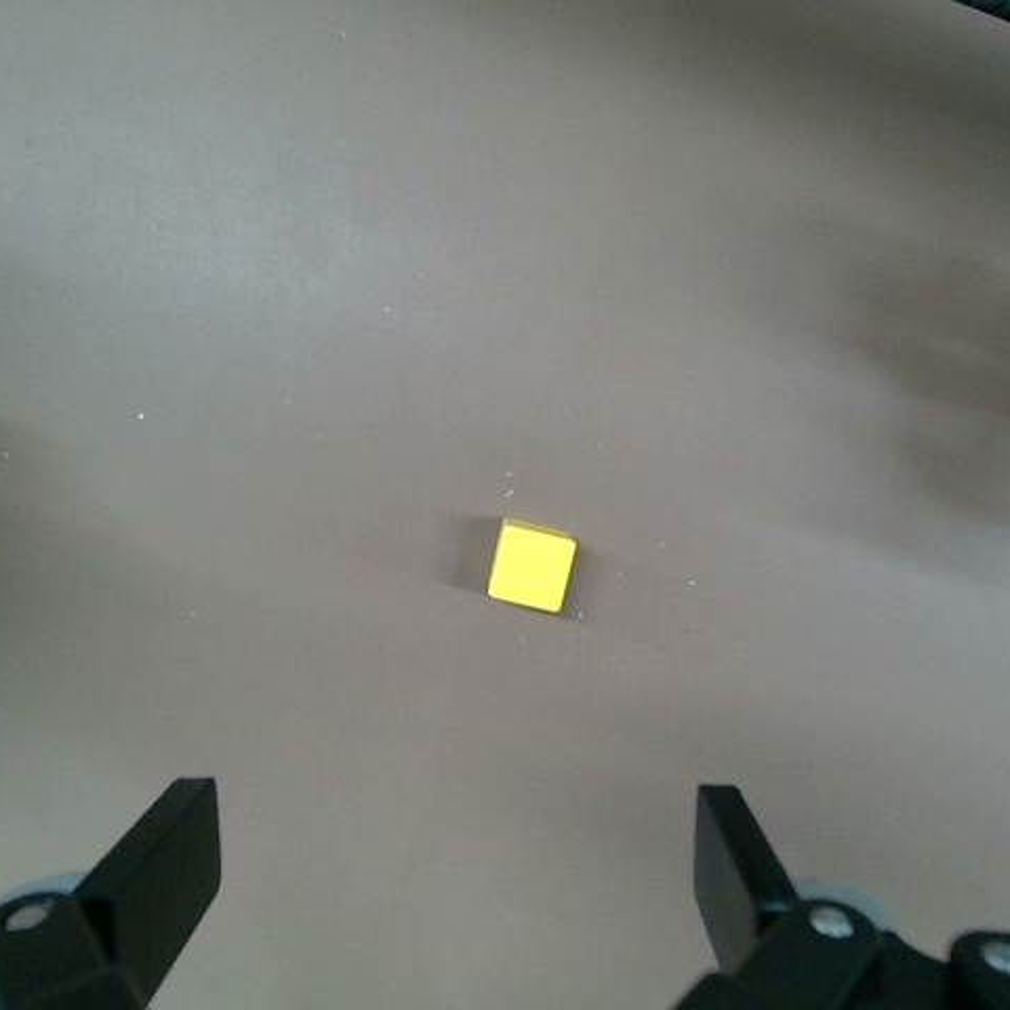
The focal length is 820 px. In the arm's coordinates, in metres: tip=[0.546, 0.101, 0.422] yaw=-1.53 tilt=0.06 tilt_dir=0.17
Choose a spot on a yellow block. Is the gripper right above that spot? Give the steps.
Yellow block: at (535, 556)
Spot straight below the gripper: (501, 563)
Gap right in the image ~ 0.023 m
Gap up in the image ~ 0.004 m
Image right, in the arm's axes = (cos(yaw), sin(yaw)) = (cos(-1.53), sin(-1.53)) = (0.041, -0.999)
Image up, in the arm's axes = (-sin(yaw), cos(yaw)) = (0.999, 0.041)
Move = gap right * image right + gap up * image up = 0.023 * (0.041, -0.999) + 0.004 * (0.999, 0.041) = (0.005, -0.023) m
Target = tip + move = (0.546, 0.101) + (0.005, -0.023) = (0.551, 0.078) m
Distance to move = sqrt(0.005**2 + (-0.023)**2) = 0.024 m
Lined up (within 0.02 m)? 0.024 >= 0.02, so no
